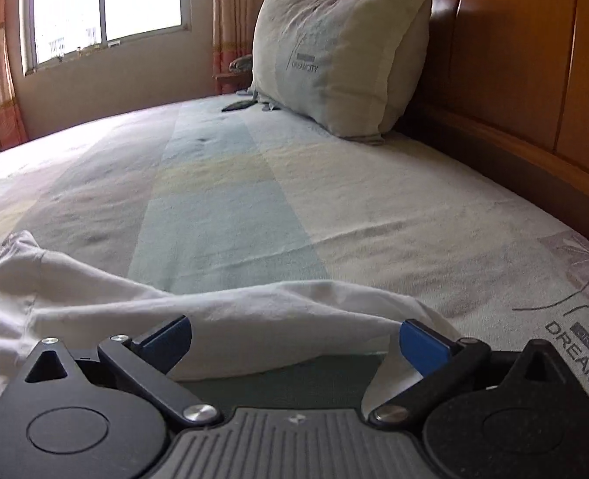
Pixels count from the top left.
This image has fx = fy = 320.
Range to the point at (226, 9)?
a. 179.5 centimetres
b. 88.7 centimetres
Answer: a. 179.5 centimetres
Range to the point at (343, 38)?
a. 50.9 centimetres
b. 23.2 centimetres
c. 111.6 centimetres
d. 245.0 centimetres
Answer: a. 50.9 centimetres
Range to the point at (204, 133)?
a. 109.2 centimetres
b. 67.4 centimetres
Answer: b. 67.4 centimetres
